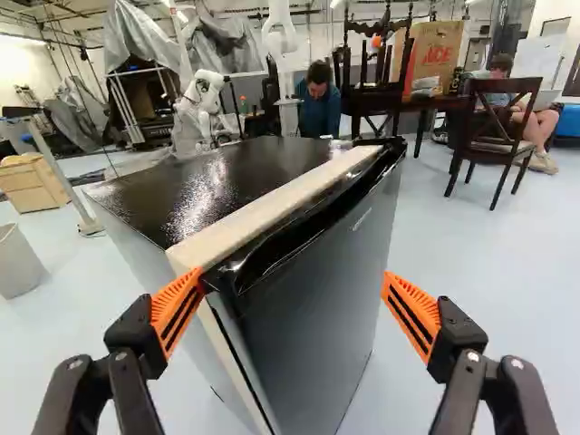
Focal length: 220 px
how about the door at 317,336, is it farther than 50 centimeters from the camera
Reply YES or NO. NO
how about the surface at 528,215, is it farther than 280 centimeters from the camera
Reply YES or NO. NO
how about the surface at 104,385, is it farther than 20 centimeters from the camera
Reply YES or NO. NO
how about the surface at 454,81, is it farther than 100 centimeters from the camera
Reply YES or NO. YES
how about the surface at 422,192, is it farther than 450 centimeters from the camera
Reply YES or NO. NO
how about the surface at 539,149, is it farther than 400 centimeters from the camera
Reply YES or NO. NO
